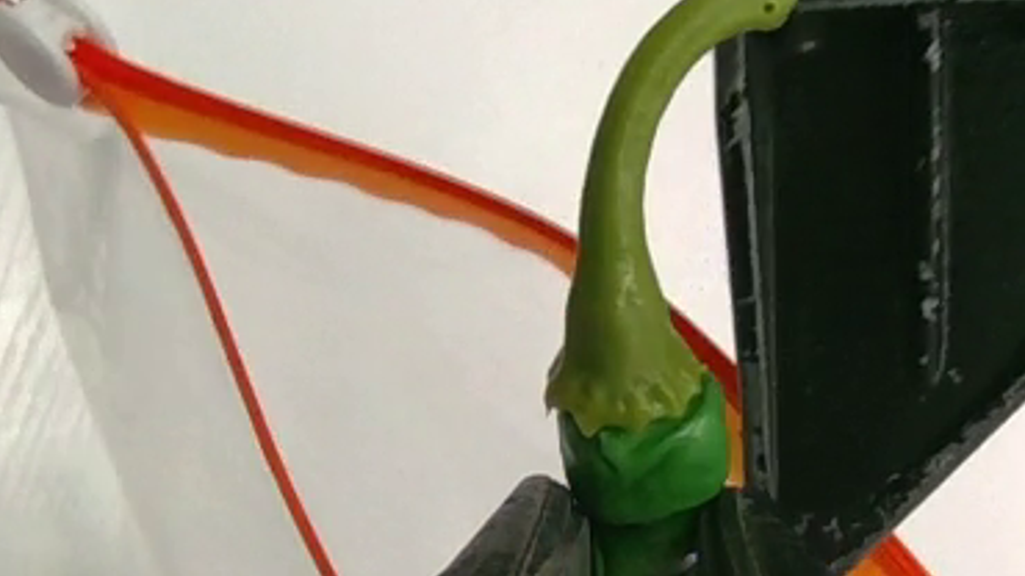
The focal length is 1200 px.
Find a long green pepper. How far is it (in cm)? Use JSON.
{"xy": [633, 394], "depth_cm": 13.3}
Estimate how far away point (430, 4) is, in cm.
50.4
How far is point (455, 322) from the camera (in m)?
0.480
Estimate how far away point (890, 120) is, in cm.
14.1
